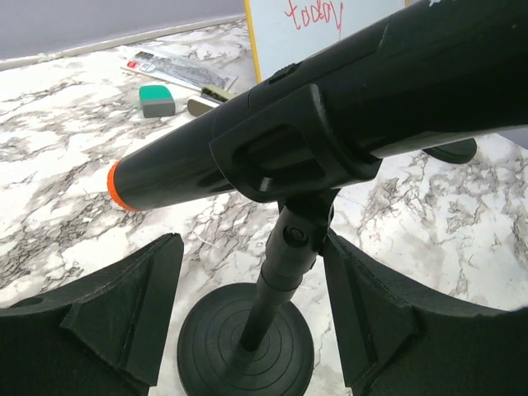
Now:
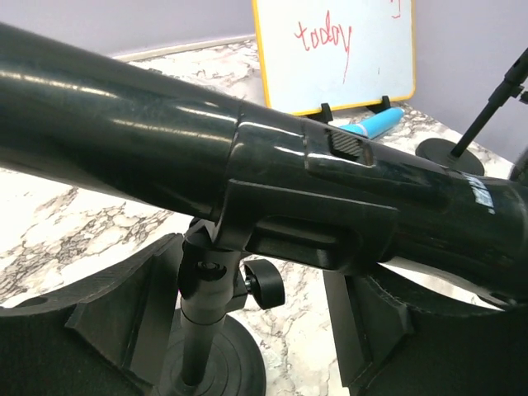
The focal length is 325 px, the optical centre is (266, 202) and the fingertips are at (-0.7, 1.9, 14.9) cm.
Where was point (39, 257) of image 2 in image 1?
[40, 241]
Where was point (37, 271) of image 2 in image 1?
[39, 254]
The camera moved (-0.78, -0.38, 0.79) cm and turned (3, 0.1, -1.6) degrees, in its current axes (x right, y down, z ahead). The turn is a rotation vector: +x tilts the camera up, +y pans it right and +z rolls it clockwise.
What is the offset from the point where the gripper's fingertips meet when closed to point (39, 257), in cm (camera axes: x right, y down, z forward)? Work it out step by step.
Same point in image 1: (40, 241)
Lens distortion: small
Corrected for the turn = (40, 241) rotated by (-3, -0.1, 1.6) degrees = (36, 252)
Disparity in y = 252 − 257 = -5 px, too small to triangulate
Depth ≈ 28.8 cm
Right of the camera ≈ -20.5 cm
Down from the camera ≈ 5.0 cm
Offset = (right, down, depth) − fingertips = (-20.5, 5.0, 28.8) − (-0.7, 1.9, 14.9) = (-19.8, 3.1, 13.9) cm
If I closed now, would that point be between the fingertips? no
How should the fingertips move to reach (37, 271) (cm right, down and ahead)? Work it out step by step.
Same point in image 1: (39, 254)
Lens distortion: small
Corrected for the turn = (39, 254) rotated by (-3, -0.1, 1.6) degrees = (34, 265)
Disparity in y = 265 − 271 = -6 px, too small to triangulate
Depth ≈ 27.9 cm
Right of the camera ≈ -20.0 cm
Down from the camera ≈ 6.0 cm
Offset = (right, down, depth) − fingertips = (-20.0, 6.0, 27.9) − (-0.7, 1.9, 14.9) = (-19.3, 4.1, 13.0) cm
If I closed now, would that point be between the fingertips? no
